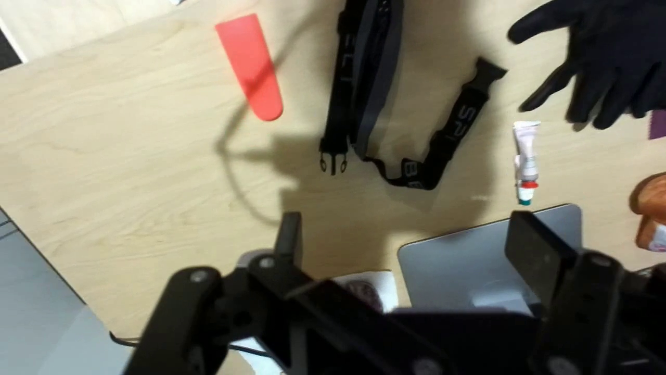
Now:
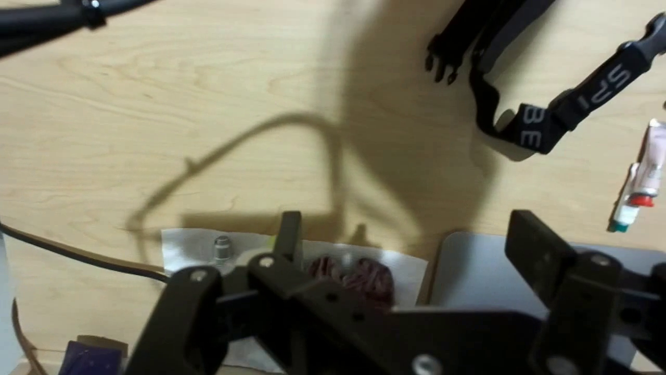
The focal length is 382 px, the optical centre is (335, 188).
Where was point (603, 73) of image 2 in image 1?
[454, 115]
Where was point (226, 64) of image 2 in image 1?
[196, 205]
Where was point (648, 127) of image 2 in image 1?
[513, 129]
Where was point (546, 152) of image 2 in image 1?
[434, 185]
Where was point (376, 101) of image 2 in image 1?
[305, 189]
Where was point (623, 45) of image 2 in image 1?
[461, 89]
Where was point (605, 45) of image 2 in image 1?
[451, 90]
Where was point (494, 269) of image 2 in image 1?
[443, 259]
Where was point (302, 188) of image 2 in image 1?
hidden
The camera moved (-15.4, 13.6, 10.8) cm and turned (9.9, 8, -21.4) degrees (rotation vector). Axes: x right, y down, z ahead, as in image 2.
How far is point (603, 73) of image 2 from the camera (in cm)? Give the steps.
In image 1: (454, 115)
Lens distortion: small
With the camera's turn undone = (454, 115) rotated by (-9.9, -8, 21.4) degrees = (403, 218)
Parallax in x = 403 - 603 = -200 px
Pixels from centre = 403 - 335 = 68 px
Depth = (focal length · move right - pixels from centre · move ahead) / parallax = (382 · (-15.4) - 68 · 10.8) / (-200) = (-5882.8 - 734.4) / (-200) = -6617.2 / (-200) = 33.1 cm
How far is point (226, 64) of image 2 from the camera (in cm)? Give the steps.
In image 1: (196, 205)
Lens distortion: small
With the camera's turn undone = (196, 205) rotated by (-9.9, -8, 21.4) degrees = (122, 207)
Parallax in y = 207 - 64 = 143 px
Pixels from centre = 207 - 188 = 19 px
Depth = (focal length · move down - pixels from centre · move ahead) / parallax = (382 · 13.6 - 19 · 10.8) / 143 = (5195.2 - 205.2) / 143 = 4990 / 143 = 34.9 cm
